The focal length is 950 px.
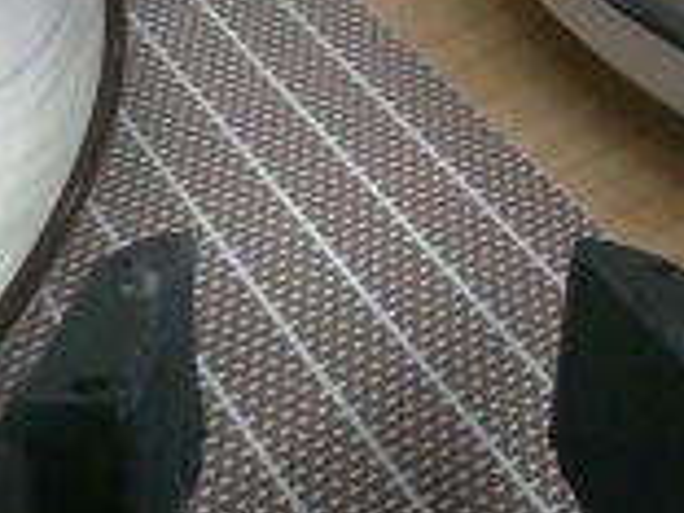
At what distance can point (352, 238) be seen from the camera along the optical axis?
141 millimetres

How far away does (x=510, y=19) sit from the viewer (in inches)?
6.94

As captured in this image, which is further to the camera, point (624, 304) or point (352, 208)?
point (352, 208)

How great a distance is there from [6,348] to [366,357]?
4.8 centimetres

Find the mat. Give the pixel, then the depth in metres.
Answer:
(396,484), 0.118 metres

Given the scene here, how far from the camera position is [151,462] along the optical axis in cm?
7.5

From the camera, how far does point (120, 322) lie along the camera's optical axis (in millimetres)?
80

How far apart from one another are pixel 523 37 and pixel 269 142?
0.05 m

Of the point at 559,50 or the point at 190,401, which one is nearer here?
the point at 190,401

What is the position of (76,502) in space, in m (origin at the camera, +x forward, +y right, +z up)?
(0.069, -0.020, -0.018)

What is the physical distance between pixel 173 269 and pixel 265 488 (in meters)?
0.04

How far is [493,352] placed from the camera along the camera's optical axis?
0.431ft

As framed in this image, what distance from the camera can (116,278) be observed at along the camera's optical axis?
0.09 meters

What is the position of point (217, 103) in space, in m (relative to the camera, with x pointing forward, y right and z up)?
(0.156, -0.021, 0.025)

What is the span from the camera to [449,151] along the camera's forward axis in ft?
0.51

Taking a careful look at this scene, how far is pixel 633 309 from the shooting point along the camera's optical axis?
85 mm

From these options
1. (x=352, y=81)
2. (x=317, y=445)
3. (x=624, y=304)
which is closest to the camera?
(x=624, y=304)

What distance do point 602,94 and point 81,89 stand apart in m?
0.09
